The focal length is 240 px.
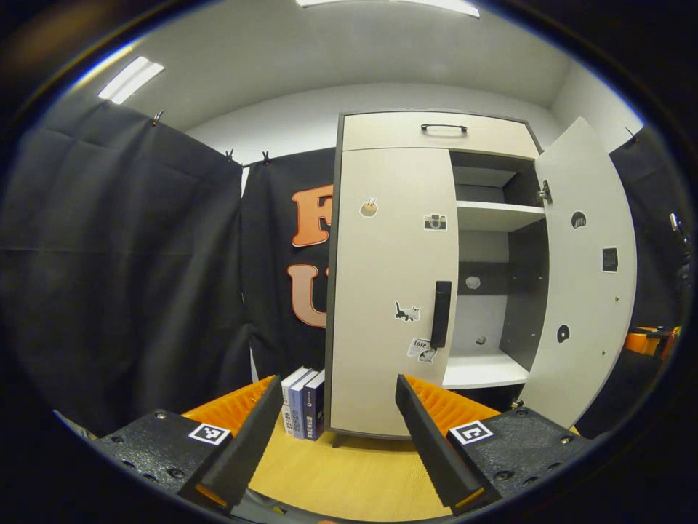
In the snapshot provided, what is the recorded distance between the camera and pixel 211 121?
184.2cm

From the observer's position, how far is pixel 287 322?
108.7 cm

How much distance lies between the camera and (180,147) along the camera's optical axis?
0.661 metres

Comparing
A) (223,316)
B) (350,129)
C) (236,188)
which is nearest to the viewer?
(350,129)

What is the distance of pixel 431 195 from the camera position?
1.491ft

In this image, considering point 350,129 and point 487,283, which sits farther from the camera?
point 487,283

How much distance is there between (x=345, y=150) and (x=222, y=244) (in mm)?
774

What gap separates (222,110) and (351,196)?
2637 millimetres

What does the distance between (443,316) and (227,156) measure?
48.99 inches

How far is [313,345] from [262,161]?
1168mm

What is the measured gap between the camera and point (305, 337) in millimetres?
1061

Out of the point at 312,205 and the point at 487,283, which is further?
the point at 312,205

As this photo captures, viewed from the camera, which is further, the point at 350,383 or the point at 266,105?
the point at 266,105

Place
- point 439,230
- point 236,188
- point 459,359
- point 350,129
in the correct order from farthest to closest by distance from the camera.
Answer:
point 236,188 → point 459,359 → point 350,129 → point 439,230

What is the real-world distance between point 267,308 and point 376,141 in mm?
982

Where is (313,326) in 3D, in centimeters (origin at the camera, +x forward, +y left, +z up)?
(104.5, 16.7, -34.4)

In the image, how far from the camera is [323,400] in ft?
1.891

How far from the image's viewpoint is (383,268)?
1.546 ft

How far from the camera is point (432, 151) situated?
18.03 inches

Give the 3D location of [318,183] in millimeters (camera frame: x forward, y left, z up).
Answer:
(1056, 146, 432)

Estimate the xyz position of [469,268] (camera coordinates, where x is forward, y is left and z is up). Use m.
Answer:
(0.694, -0.397, -0.022)

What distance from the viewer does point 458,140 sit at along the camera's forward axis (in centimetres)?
44.5

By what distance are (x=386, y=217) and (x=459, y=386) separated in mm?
478
